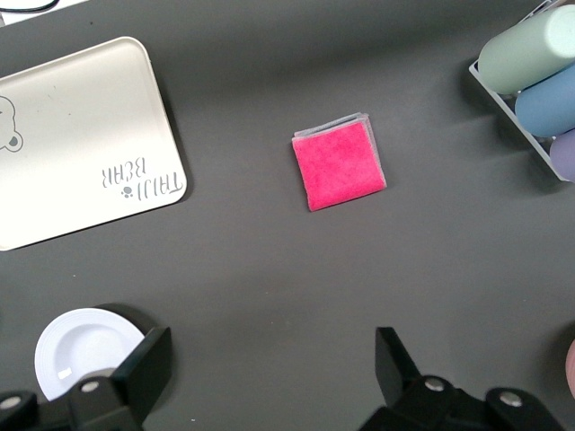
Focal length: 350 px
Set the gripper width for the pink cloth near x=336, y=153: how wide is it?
About 11.8 cm.
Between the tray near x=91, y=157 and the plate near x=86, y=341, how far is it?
About 32.5 cm.
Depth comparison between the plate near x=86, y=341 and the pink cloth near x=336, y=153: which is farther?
The plate.
